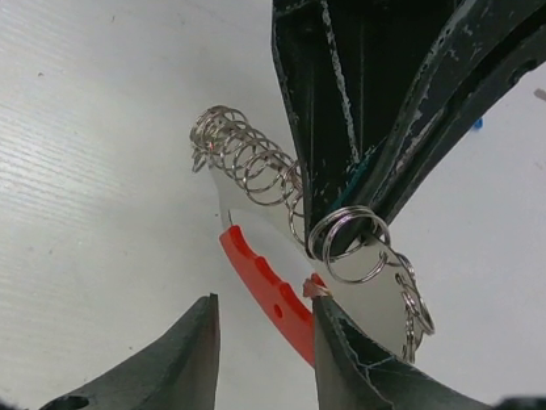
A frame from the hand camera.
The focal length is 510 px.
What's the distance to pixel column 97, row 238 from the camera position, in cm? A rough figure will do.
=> Estimated at 29 centimetres.
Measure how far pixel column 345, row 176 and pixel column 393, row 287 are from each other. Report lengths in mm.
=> It's about 37 millimetres.
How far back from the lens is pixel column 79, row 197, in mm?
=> The camera is 288 millimetres from pixel column 79, row 197.
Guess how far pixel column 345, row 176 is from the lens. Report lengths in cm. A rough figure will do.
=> 16 centimetres from the camera.
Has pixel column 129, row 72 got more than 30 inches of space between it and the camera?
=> No
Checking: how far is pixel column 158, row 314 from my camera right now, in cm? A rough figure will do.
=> 29 centimetres from the camera.
